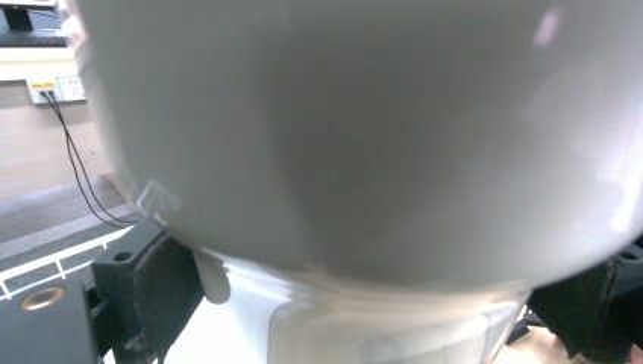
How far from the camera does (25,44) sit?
109.1 cm

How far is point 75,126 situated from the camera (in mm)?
1297

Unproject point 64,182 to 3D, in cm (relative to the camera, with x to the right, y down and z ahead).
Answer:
(-106.7, 0.2, 135.3)

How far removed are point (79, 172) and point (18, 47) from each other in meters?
0.501

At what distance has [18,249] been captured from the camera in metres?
1.276

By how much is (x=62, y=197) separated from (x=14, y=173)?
199 millimetres

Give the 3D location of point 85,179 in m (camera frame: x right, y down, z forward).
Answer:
(-1.016, -0.011, 1.405)

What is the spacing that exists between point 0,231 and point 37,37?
2.494 ft

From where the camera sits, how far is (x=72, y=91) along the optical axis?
4.024 ft

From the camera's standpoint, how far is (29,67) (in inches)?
43.99

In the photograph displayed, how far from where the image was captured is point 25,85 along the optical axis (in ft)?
3.716

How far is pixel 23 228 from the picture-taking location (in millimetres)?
1326

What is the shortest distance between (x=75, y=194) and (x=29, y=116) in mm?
378

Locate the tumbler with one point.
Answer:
[363,144]

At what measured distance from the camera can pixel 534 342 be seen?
0.444 metres
